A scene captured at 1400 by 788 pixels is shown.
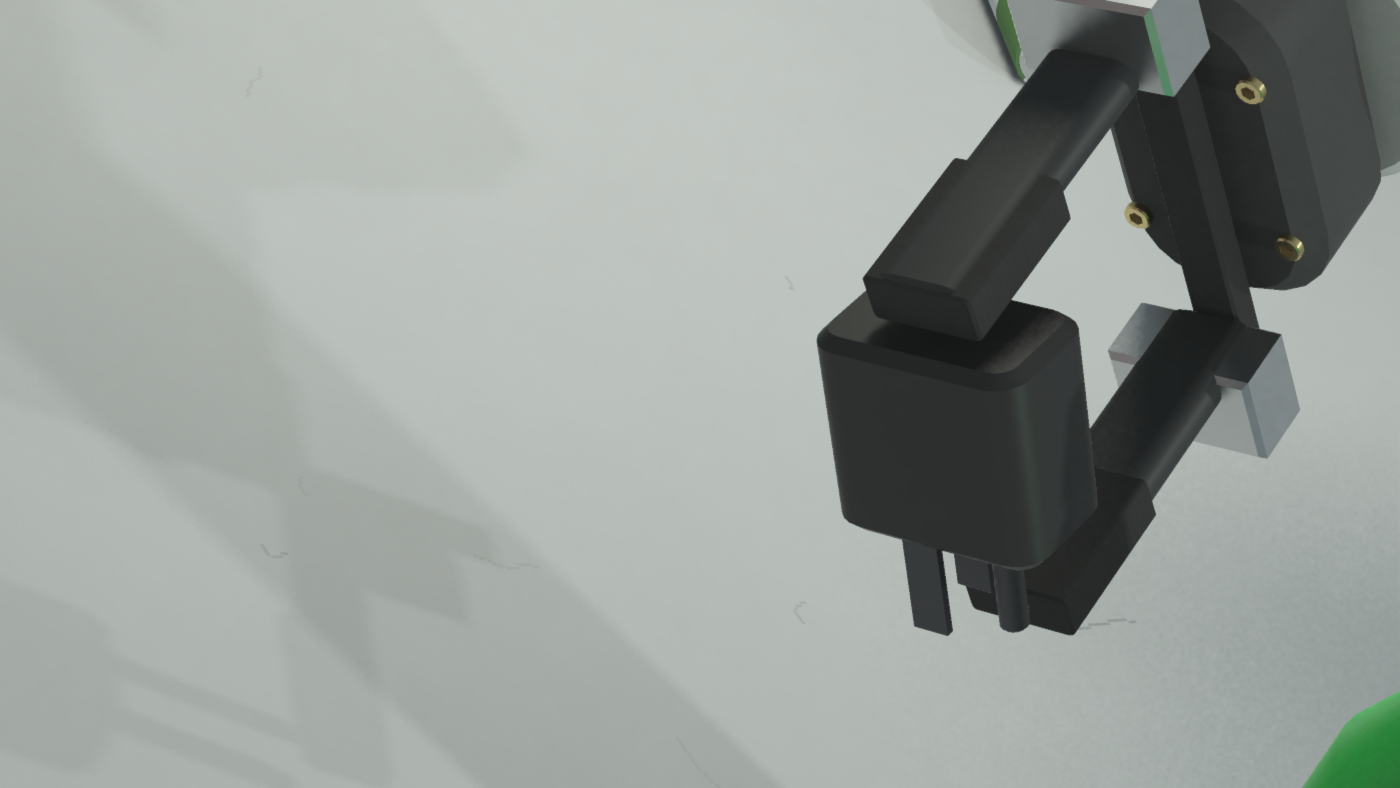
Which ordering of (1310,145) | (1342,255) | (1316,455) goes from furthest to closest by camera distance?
1. (1342,255)
2. (1316,455)
3. (1310,145)

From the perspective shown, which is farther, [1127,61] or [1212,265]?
[1212,265]

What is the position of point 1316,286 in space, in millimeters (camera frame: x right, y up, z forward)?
(142, 25, 971)

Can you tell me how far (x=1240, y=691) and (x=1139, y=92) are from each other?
7.39 inches

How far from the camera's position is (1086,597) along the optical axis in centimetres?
66.1

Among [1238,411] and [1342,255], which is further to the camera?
[1342,255]

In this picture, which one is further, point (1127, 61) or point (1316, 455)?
point (1316, 455)

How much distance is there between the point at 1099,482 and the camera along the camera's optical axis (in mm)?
672

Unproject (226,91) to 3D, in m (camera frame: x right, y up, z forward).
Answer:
(-0.094, 0.060, 0.834)

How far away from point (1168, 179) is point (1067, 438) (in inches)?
2.73

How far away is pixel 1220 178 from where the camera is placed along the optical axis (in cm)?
68.0

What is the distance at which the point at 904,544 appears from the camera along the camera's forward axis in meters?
0.647

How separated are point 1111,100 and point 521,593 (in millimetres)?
161

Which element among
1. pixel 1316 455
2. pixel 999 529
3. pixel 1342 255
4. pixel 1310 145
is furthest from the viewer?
pixel 1342 255

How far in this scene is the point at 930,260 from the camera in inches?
24.43

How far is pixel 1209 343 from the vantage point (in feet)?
2.266

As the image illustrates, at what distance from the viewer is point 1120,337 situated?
699 millimetres

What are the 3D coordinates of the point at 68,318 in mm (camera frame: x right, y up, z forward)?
(-113, 13, 750)

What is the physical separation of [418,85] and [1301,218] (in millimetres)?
247

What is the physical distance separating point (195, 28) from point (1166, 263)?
23.4 centimetres

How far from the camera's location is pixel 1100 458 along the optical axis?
0.678 meters

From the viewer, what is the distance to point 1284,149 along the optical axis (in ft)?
2.197

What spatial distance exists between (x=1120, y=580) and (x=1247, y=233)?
0.518ft
